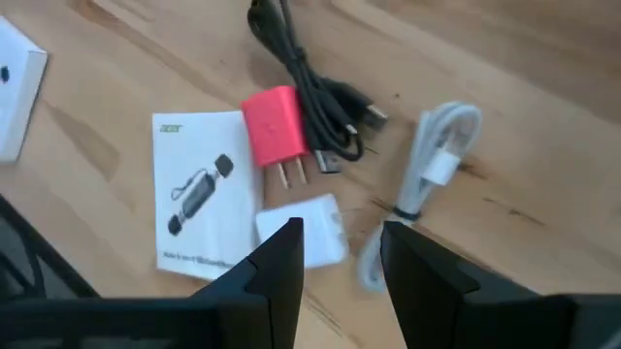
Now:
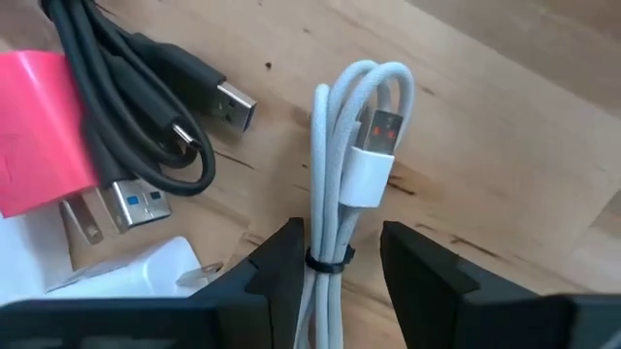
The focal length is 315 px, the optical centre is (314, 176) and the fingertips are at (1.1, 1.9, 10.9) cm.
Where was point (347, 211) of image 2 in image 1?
[426, 184]
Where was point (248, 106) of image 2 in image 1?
[387, 116]
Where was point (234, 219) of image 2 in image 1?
[364, 186]
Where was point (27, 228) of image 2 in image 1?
[255, 177]
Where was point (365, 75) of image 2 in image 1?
[450, 111]
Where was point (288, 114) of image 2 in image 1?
[406, 125]
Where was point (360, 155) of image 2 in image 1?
[440, 154]
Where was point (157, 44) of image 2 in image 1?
[336, 83]
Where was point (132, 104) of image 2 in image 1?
[326, 112]
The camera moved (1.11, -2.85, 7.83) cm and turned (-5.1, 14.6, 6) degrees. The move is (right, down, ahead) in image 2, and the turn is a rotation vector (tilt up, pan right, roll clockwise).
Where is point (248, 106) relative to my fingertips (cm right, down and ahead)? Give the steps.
In image 1: (387, 116)
Lens distortion: small
Without the rotation = (387, 116) rotated by (5.1, -14.6, -6) degrees = (298, 85)
Shift in x = 298 - 248 = 50 px
Pixels from centre = 298 - 314 = -16 px
Depth = (focal length * move right - pixels from centre * move ahead) / shift = (315 * 1.11 - (-16) * 7.83) / 50 = (349.65 - (-125.28)) / 50 = 474.93 / 50 = 9.5 cm
Right of the camera = (x - centre x) * depth / focal length = (248 - 314) * 9.5 / 315 = -2.0 cm
Down from the camera = (y - centre y) * depth / focal length = (106 - 176) * 9.5 / 315 = -2.1 cm
Offset = (right, down, depth) - fingertips = (-2.0, -2.1, 9.5) - (1.1, 1.9, 10.9) = (-3.1, -4.0, -1.4) cm
Is that point where the fingertips would close? no
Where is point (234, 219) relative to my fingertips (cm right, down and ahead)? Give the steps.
In image 1: (364, 186)
Lens distortion: small
Without the rotation = (364, 186) rotated by (5.1, -14.6, -6) degrees = (283, 157)
Shift in y = 157 - 219 = -62 px
Pixels from centre = 157 - 176 = -19 px
Depth = (focal length * move down - pixels from centre * move ahead) / shift = (315 * (-2.85) - (-19) * 7.83) / (-62) = (-897.75 - (-148.77)) / (-62) = -748.98 / (-62) = 12.1 cm
Right of the camera = (x - centre x) * depth / focal length = (234 - 314) * 12.1 / 315 = -3.1 cm
Down from the camera = (y - centre y) * depth / focal length = (219 - 176) * 12.1 / 315 = 1.7 cm
Offset = (right, down, depth) - fingertips = (-3.1, 1.7, 12.1) - (1.1, 1.9, 10.9) = (-4.2, -0.2, 1.2) cm
Is that point where the fingertips would close? maybe
